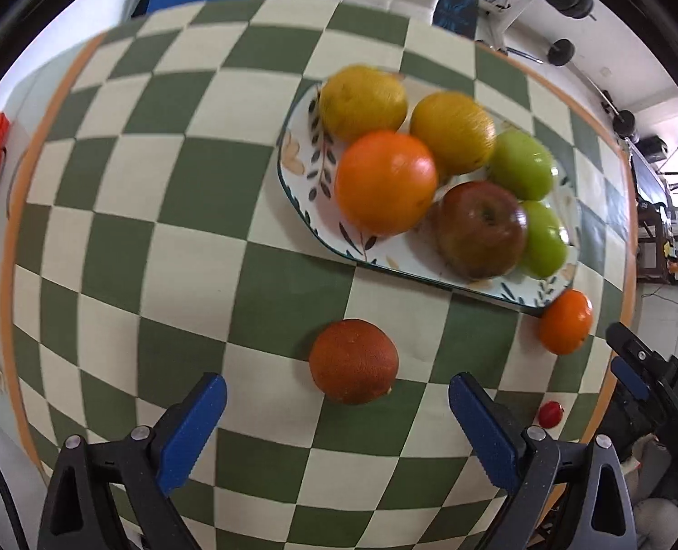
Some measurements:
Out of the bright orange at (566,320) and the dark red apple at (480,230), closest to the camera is the dark red apple.
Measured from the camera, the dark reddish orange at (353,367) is 147mm away.
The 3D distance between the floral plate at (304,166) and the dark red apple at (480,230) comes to 117mm.
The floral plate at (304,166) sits 174mm from the camera.
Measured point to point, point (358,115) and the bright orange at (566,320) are 223mm apart.
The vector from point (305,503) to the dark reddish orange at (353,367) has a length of 169mm.
